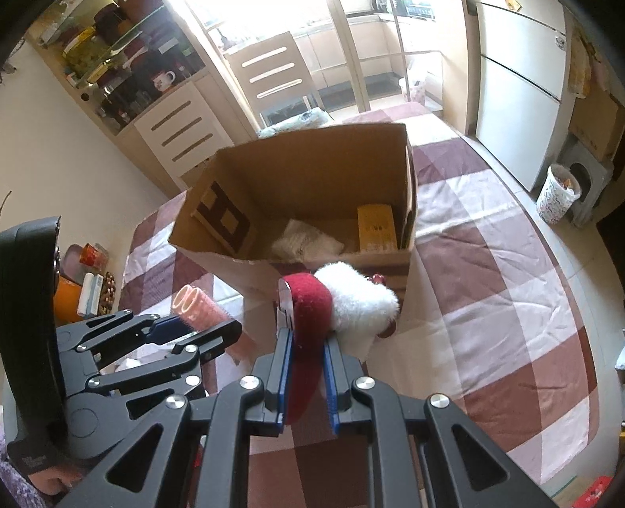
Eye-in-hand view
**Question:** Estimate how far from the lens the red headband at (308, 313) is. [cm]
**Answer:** 10.8 centimeters

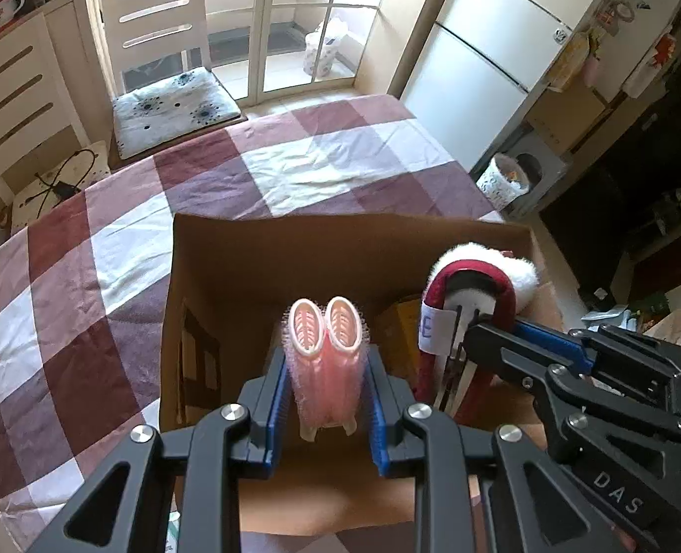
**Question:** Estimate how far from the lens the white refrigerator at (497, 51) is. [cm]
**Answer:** 90.4 centimeters

